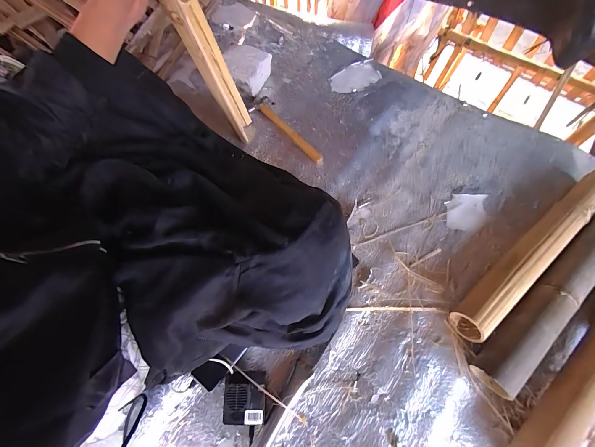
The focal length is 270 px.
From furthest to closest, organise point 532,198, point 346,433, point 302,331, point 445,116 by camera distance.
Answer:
point 445,116
point 532,198
point 346,433
point 302,331

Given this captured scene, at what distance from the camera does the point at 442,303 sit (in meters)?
0.55

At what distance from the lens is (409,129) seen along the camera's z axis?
0.76 metres

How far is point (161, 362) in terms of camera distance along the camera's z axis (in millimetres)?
375

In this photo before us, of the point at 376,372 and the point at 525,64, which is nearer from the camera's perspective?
the point at 376,372

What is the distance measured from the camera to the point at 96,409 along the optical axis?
12.04 inches

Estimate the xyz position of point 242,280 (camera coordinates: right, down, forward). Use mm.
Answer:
(-75, 77, 367)

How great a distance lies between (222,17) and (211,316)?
0.96 m

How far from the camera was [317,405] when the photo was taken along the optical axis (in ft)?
1.60

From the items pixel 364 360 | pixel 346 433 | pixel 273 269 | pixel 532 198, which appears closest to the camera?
pixel 273 269

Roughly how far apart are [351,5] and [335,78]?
69.1cm

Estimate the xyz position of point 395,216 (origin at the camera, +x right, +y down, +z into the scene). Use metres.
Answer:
(0.235, -0.016, 0.641)

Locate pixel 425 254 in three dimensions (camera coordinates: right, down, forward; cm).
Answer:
(28.5, 6.9, 59.6)

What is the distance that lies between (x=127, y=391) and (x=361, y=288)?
1.478 ft

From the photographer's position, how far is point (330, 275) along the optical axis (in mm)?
404

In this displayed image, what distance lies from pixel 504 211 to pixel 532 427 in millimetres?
428

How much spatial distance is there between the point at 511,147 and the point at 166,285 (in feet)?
2.85

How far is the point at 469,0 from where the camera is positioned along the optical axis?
989 mm

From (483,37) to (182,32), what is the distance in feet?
4.25

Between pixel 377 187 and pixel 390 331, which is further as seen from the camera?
pixel 377 187

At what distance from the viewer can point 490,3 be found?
38.04 inches

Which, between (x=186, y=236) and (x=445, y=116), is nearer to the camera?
(x=186, y=236)

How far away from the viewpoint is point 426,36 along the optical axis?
1174 mm
